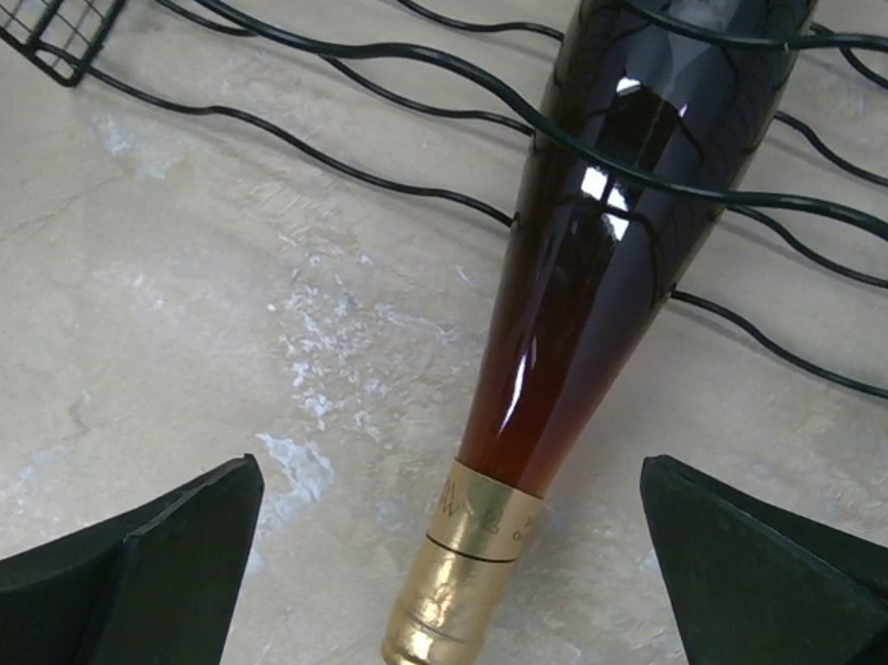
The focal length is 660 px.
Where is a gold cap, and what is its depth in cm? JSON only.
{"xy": [460, 572], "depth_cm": 19.2}
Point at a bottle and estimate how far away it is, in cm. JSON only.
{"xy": [661, 98], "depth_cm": 19.1}
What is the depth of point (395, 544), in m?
0.241
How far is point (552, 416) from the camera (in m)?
0.196
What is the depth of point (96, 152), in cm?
27.1
